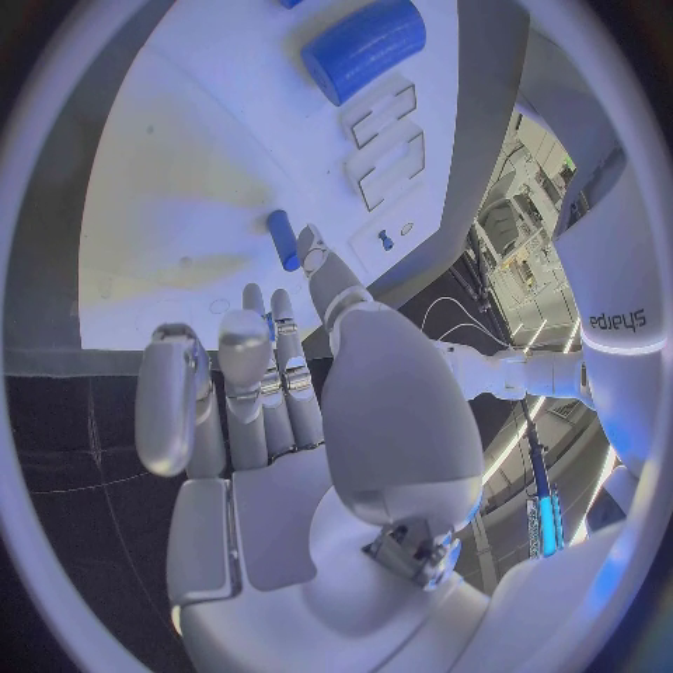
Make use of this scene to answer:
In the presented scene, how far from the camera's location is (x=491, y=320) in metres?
0.63

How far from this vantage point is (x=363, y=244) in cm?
23.9

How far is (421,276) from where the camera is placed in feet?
1.75

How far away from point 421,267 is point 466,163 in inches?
11.14

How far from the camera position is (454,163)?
0.18 m

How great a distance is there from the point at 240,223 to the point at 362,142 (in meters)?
0.10

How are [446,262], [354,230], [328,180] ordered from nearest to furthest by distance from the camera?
[328,180] → [354,230] → [446,262]

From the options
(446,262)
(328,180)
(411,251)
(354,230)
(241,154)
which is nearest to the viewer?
(241,154)

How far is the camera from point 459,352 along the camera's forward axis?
14.79 inches

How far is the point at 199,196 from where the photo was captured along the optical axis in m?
0.09

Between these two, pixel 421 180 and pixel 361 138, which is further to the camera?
pixel 421 180

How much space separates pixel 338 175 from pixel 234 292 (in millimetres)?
137

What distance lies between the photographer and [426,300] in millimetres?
741

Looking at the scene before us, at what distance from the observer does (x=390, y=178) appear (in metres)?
0.14

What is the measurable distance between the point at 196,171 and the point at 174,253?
0.184 ft

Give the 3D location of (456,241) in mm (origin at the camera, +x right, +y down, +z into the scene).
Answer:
(360, -213, 443)

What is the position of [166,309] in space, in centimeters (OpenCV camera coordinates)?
(-15.7, -2.0, 14.1)

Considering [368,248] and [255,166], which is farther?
[368,248]

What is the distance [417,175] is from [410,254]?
194 millimetres

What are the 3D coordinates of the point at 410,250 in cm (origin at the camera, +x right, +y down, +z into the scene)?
(15.3, -13.0, 33.0)

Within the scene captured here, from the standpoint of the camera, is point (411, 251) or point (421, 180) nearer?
point (421, 180)

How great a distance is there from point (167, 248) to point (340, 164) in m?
0.14

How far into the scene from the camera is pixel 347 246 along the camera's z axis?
224mm
